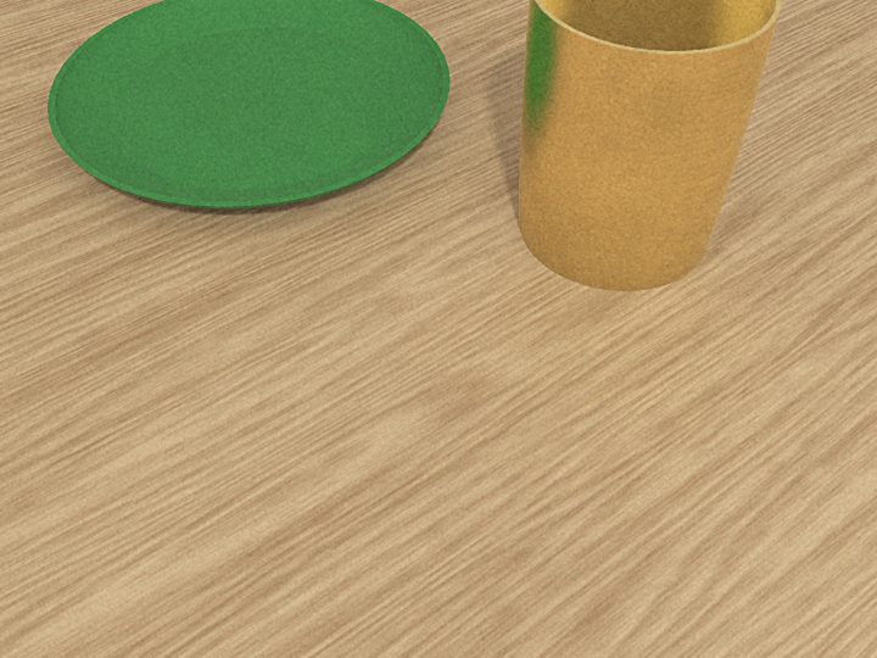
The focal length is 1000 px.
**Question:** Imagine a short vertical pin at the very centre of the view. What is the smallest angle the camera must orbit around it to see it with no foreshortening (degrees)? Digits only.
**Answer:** 46

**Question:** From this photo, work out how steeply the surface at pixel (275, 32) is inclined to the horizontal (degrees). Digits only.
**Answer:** 1

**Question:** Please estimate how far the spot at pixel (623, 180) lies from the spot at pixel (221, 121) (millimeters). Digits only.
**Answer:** 234

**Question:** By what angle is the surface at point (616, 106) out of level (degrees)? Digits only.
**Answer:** 90

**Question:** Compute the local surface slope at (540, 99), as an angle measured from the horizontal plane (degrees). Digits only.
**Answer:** 89

